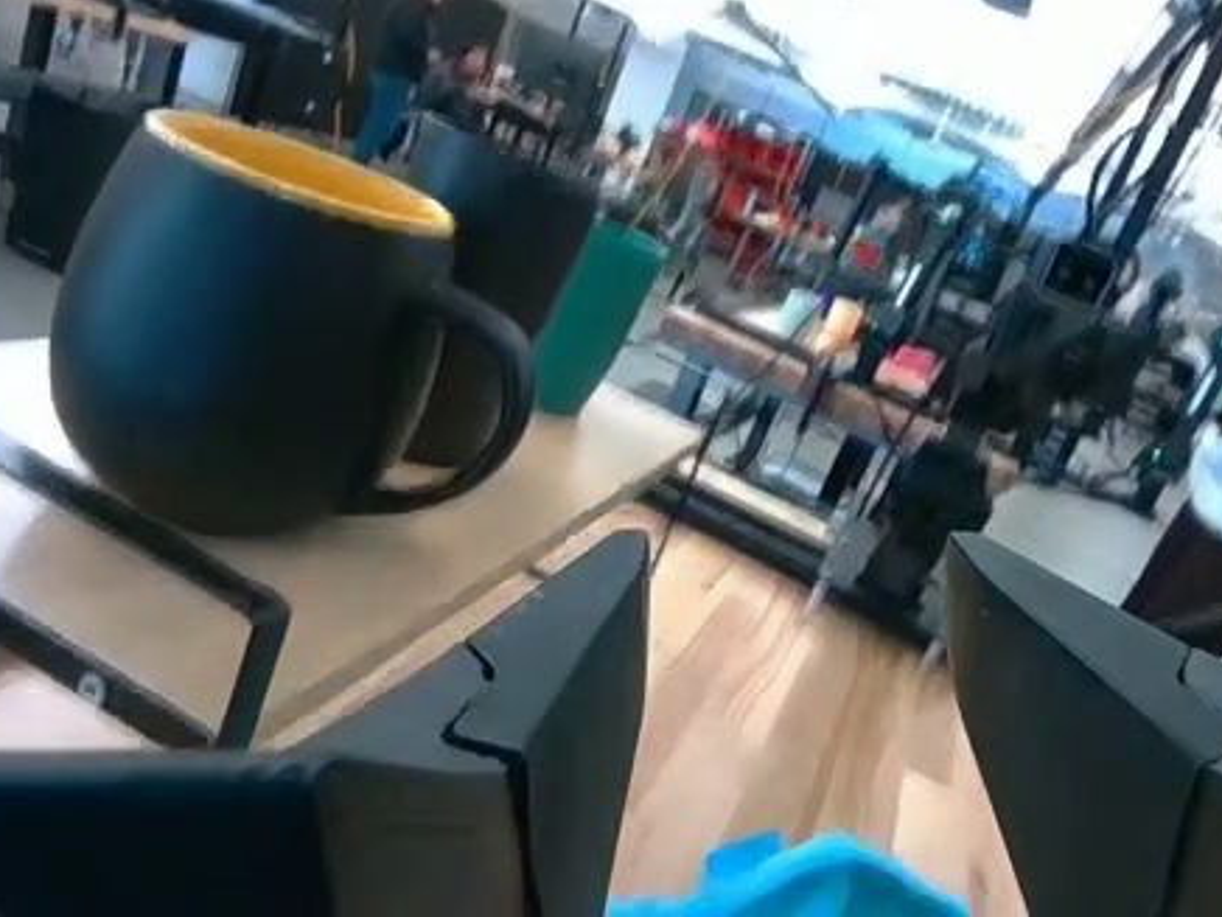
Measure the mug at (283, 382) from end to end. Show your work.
Actual size ≈ 12.7 cm
Edge pixels: (228, 535), (361, 168)
Size in the image = √((361 − 228)² + (535 − 168)²) = 390 px
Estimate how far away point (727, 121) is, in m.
5.099
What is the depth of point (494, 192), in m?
0.343
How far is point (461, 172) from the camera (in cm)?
33.9
